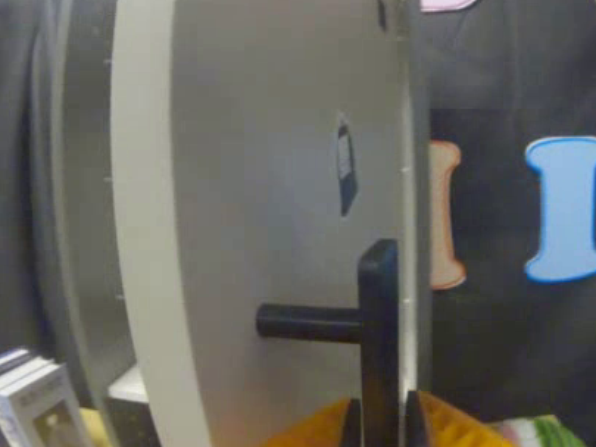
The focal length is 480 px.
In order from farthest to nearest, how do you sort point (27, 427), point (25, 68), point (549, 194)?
point (25, 68) → point (549, 194) → point (27, 427)

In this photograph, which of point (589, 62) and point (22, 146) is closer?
point (589, 62)

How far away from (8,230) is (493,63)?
1159 mm

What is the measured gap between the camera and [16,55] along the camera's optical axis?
1.04 metres

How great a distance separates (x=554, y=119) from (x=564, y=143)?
1.96 inches

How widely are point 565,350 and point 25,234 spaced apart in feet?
4.16

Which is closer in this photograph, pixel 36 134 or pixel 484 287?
pixel 484 287

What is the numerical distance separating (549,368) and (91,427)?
0.95 m

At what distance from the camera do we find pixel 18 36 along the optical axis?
1034 mm

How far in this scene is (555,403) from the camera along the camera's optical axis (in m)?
0.79

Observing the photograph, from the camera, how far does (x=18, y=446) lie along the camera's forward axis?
2.041 feet

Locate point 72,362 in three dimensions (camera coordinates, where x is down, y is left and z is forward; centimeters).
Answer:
(40.8, 59.6, 111.2)

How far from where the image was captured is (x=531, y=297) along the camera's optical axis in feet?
2.54

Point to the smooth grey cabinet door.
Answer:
(259,147)

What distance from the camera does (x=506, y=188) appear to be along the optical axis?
2.475 feet

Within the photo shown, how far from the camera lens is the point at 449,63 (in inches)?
29.27

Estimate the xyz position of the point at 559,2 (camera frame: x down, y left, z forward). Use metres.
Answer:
(-0.450, -0.443, 0.669)

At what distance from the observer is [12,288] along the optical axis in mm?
1060
